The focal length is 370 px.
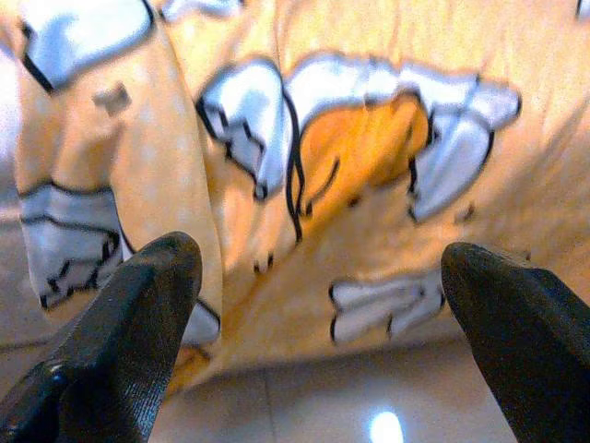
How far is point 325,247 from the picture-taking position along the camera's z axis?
15.03 inches

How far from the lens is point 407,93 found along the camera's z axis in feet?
1.09

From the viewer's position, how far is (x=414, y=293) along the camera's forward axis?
44.4cm

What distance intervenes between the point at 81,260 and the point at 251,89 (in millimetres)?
211

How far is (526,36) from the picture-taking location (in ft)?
1.30

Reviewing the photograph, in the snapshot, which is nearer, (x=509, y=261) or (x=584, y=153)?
(x=509, y=261)

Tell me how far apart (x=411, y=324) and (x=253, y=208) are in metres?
0.33

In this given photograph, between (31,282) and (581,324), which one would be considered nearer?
(581,324)

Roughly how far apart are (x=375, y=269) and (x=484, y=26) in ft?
0.94

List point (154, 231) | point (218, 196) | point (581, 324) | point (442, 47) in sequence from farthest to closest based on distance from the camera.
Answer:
point (442, 47) > point (218, 196) > point (154, 231) > point (581, 324)

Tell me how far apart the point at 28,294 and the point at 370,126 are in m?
0.38

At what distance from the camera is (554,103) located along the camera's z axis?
365 millimetres

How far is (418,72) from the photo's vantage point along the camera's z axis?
1.130 ft

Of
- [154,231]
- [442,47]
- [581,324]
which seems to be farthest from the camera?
[442,47]

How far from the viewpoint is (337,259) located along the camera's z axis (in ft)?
1.33

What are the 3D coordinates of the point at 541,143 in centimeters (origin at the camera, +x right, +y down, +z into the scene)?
(24.6, -7.5, 36.7)

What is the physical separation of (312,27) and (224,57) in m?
0.10

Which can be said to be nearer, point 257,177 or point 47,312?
point 257,177

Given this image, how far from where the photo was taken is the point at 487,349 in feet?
0.28

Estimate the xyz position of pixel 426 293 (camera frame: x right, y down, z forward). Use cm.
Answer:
(16.4, 9.1, 46.0)

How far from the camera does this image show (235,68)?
311 millimetres

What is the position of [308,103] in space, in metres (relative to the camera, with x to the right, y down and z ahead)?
(0.013, -0.100, 0.325)

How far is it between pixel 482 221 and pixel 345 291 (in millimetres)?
168
